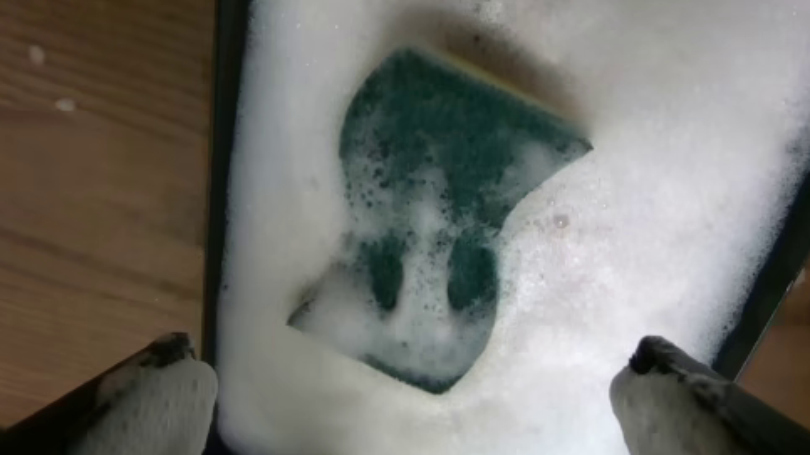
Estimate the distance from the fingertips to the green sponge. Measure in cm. 9.5 centimetres
